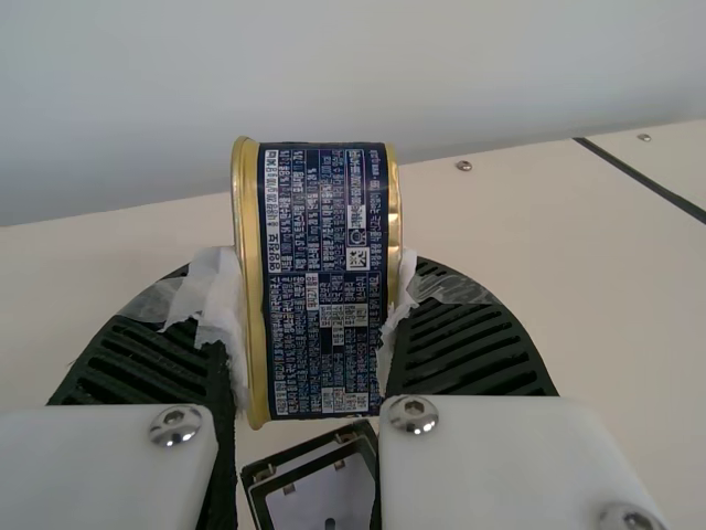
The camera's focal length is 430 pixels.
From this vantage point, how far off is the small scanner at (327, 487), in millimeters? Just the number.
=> 189
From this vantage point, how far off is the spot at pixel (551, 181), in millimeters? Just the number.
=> 391
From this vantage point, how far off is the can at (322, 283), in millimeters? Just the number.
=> 119
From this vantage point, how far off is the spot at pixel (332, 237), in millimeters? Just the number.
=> 117
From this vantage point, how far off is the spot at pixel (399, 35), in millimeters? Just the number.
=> 360
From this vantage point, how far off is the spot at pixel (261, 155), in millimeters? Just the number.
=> 115
